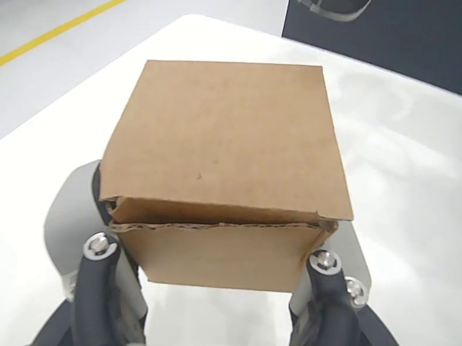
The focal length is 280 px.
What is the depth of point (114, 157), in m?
0.099
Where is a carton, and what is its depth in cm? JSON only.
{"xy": [225, 155], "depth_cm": 9.7}
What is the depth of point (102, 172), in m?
0.094
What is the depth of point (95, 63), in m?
1.598
